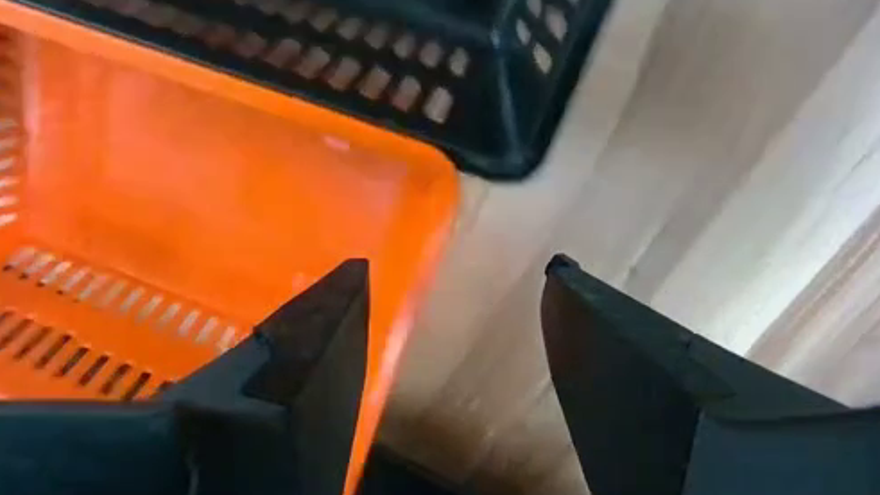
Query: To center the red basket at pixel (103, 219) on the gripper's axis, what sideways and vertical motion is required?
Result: To center the red basket at pixel (103, 219) on the tool axis, the gripper moves 11 centimeters to the left and 2 centimeters down.
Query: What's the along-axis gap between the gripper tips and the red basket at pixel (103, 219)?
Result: 8 centimeters along the approach axis.
